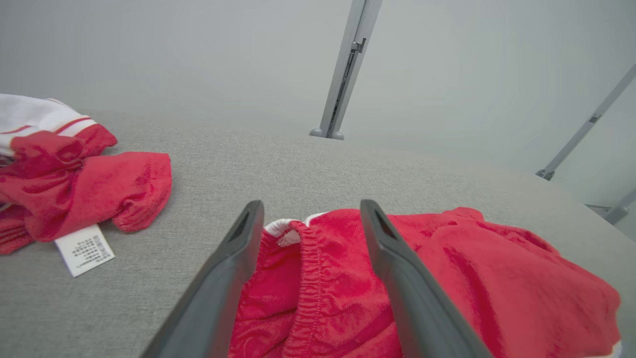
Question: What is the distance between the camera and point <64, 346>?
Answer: approximately 12.6 centimeters

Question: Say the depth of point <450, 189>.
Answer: approximately 36.4 centimeters

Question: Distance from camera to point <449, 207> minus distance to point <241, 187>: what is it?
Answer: approximately 6.3 centimeters

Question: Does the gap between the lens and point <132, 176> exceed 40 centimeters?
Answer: no

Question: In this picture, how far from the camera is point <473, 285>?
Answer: approximately 17.7 centimeters

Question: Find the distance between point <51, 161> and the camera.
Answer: approximately 16.0 centimeters

